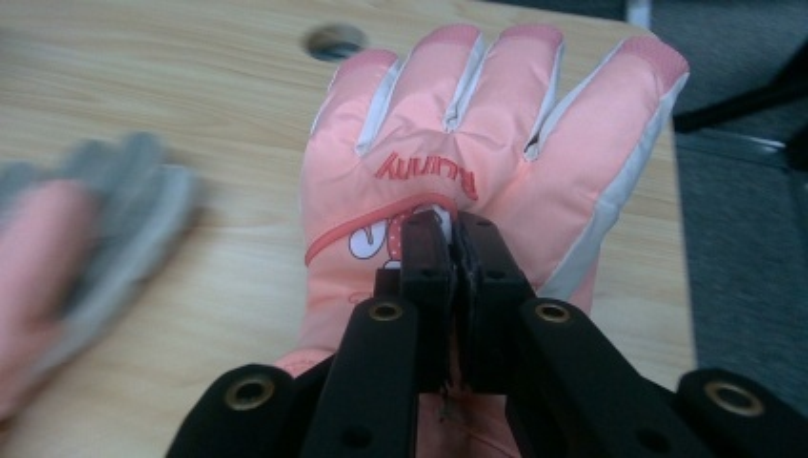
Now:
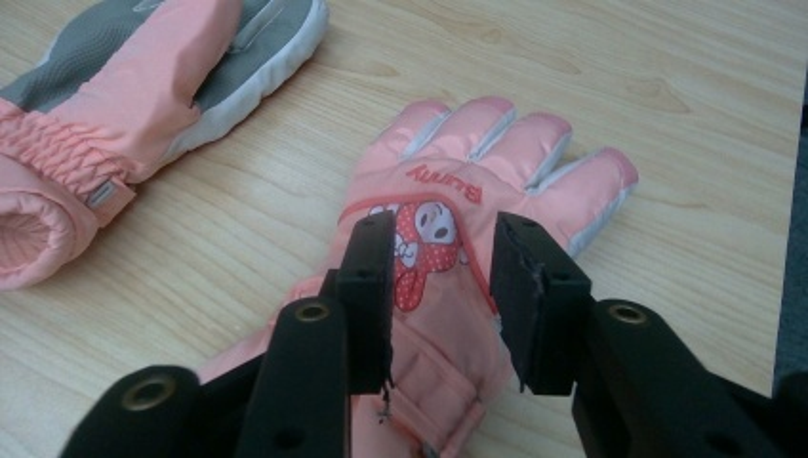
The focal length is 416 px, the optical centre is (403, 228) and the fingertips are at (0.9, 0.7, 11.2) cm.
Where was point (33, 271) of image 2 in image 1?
out of view
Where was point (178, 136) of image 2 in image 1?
[37, 362]
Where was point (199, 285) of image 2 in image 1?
out of view
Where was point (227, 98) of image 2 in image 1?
[94, 301]
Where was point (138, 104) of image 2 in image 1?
out of view
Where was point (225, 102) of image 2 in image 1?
[96, 303]
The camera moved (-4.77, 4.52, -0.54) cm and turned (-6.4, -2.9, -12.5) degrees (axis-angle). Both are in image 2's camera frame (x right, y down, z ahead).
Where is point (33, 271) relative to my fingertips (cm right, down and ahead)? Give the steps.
Same point in image 1: out of view, so can't triangulate
Depth ≈ 15.9 cm
Right of the camera ≈ -14.3 cm
Down from the camera ≈ 1.7 cm
From the fingertips = (right, down, depth) − fingertips = (-14.3, 1.7, 15.9) − (0.9, 0.7, 11.2) = (-15.2, 1.0, 4.7) cm
Is that point where the fingertips would close? no
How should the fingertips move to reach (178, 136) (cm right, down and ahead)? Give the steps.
Same point in image 1: (37, 362)
Lens distortion: small
Corrected for the turn = (37, 362) rotated by (6.4, 2.9, 12.5) degrees = (65, 234)
Parallax in x = 65 − 178 = -113 px
Pixels from centre = 65 − 403 = -338 px
Depth = (focal length × move right − pixels from centre × move ahead) / parallax = (416 × (-4.77) − (-338) × (-0.54)) / (-113) = (-1984.32 − 182.52) / (-113) = -2166.84 / (-113) = 19.2 cm
Right of the camera = (x − centre x) × depth / focal length = (178 − 403) × 19.2 / 416 = -10.4 cm
Down from the camera = (y − centre y) × depth / focal length = (136 − 228) × 19.2 / 416 = -4.2 cm
From the fingertips = (right, down, depth) − fingertips = (-10.4, -4.2, 19.2) − (0.9, 0.7, 11.2) = (-11.3, -4.9, 8.0) cm
Is that point where the fingertips would close? no
